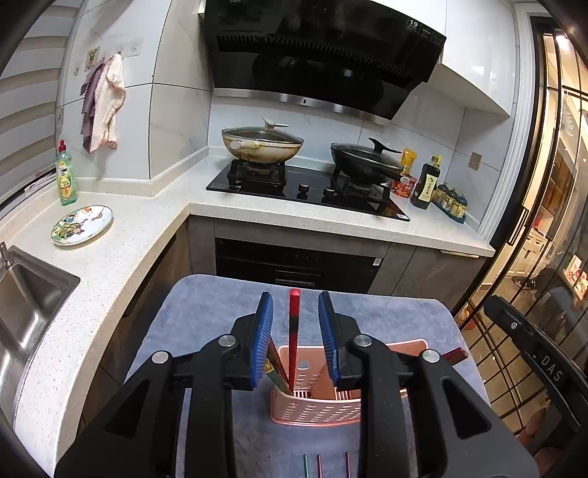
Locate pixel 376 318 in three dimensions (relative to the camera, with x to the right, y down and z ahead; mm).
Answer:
(177, 174, 447)

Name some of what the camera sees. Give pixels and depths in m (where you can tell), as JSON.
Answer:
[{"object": "red chopstick", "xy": [294, 331]}, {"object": "grey-blue cloth", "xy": [221, 313], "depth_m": 0.406}, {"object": "pink slotted utensil basket", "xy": [312, 410], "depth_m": 0.197}, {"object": "patterned plate", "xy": [82, 225]}, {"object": "green-and-gold chopstick", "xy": [274, 374], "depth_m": 0.145}, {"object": "sink", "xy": [26, 305]}]

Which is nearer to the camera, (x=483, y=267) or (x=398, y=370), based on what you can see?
(x=398, y=370)

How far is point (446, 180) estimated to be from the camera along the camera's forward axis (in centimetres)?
119.8

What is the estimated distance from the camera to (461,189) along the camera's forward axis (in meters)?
1.052

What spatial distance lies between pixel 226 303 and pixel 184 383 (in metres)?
0.386

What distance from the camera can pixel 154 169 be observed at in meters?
0.594

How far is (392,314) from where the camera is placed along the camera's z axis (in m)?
0.462

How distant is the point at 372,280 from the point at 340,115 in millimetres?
820

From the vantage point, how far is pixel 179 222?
568 millimetres

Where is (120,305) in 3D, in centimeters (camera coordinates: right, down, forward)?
(-30.8, 11.8, 29.9)

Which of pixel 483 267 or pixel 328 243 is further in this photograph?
pixel 483 267

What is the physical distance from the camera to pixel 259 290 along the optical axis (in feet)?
1.557

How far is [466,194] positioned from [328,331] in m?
1.371

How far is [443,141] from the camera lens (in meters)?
1.081

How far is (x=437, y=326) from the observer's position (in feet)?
1.440

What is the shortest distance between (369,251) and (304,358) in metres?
0.590

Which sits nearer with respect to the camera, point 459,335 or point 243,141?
point 459,335
